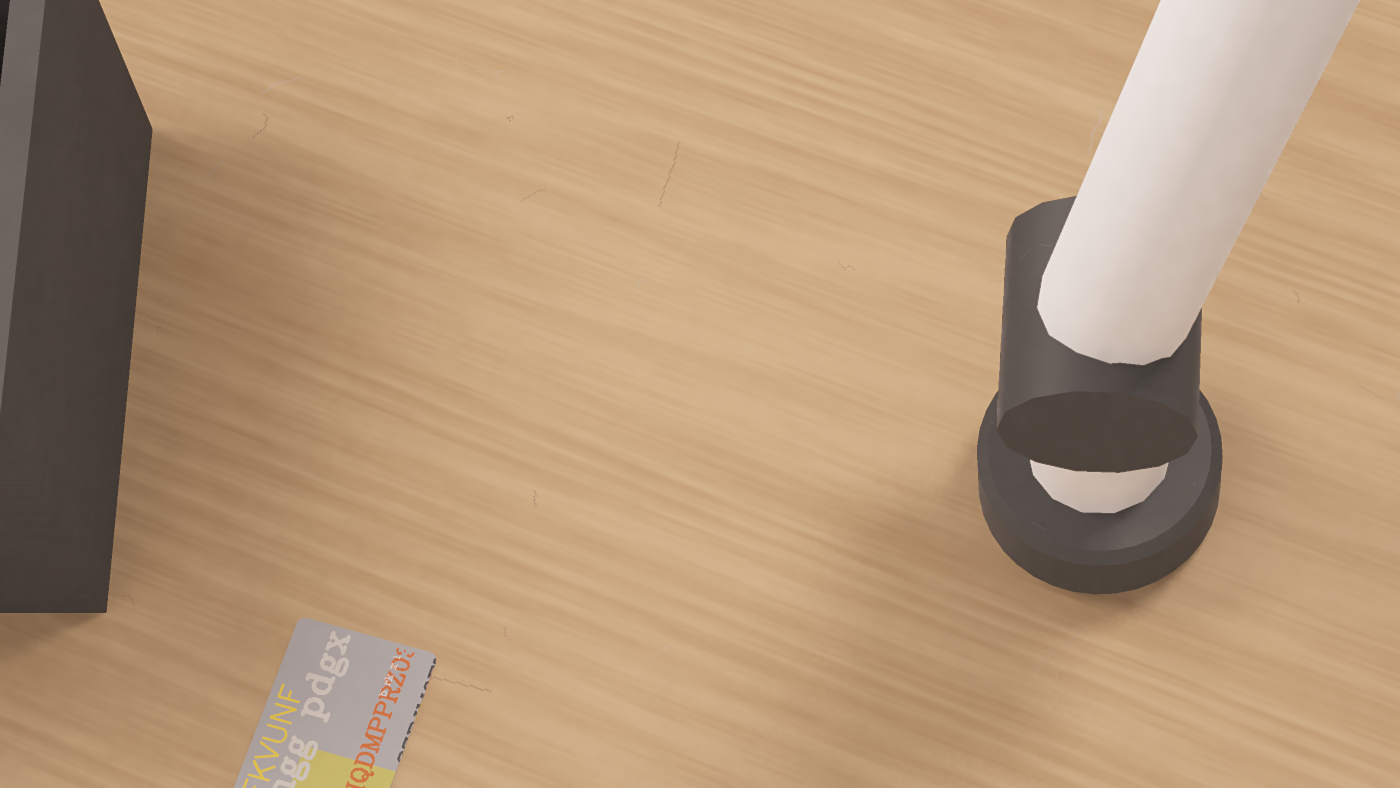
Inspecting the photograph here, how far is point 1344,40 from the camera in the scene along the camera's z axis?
5.244 feet

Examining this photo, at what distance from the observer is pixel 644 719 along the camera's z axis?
1.51 meters

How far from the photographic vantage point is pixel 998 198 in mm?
1582

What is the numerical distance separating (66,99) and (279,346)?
0.14 metres

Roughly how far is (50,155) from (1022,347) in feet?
1.13

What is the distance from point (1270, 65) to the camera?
3.896ft

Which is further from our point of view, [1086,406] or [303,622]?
[303,622]

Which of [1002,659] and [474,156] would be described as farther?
[474,156]

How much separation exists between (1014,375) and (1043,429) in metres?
0.02

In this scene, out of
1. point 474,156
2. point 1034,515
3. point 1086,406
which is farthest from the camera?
point 474,156

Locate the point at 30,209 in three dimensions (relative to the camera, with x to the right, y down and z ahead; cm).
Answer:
(-22.7, -6.2, 143.1)

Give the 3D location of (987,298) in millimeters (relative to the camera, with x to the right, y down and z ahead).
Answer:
(107, -35, 1565)

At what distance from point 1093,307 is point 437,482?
308mm

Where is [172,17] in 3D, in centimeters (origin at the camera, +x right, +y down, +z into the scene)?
(-20.5, -14.7, 164.4)

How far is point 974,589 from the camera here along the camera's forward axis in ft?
4.98

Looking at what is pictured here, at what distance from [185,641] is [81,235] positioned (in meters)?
0.15

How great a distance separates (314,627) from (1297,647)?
13.91 inches

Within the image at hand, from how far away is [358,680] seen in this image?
1521 mm

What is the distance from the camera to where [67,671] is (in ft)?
5.03

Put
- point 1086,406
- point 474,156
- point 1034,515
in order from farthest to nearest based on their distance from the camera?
1. point 474,156
2. point 1034,515
3. point 1086,406

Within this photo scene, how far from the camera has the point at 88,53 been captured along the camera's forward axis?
151.7cm

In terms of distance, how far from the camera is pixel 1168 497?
1.49m
